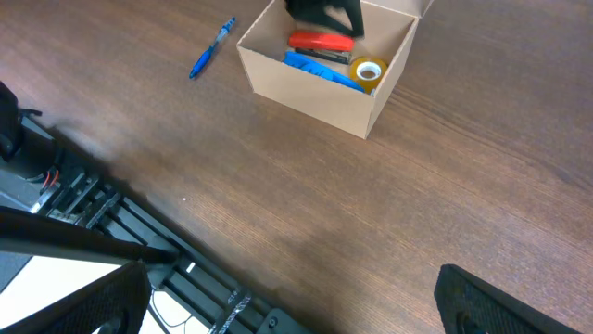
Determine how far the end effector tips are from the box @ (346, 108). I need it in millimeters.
310 mm
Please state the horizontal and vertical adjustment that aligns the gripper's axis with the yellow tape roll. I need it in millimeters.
108 mm to the right; 17 mm up
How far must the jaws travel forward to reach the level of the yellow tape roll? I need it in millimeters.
404 mm
